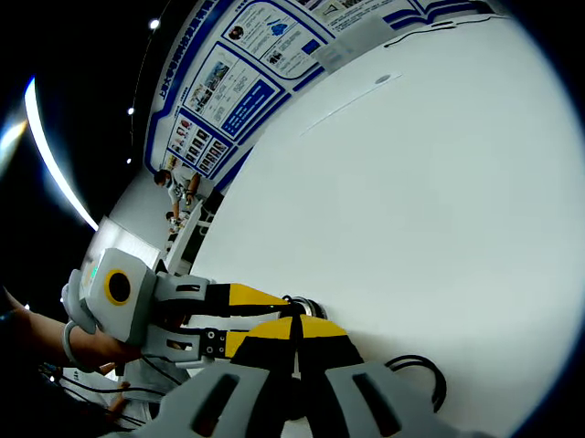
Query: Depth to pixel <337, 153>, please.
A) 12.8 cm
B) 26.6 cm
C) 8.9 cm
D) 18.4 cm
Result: B) 26.6 cm
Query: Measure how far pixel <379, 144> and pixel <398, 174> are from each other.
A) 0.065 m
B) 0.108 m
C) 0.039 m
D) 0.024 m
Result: A) 0.065 m
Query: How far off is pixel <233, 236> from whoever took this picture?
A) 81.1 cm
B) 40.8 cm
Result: B) 40.8 cm
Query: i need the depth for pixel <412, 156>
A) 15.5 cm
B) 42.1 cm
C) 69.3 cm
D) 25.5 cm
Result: A) 15.5 cm
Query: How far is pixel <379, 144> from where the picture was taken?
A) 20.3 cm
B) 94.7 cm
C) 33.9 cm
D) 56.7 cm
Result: A) 20.3 cm
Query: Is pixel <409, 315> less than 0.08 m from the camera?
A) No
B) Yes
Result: A) No
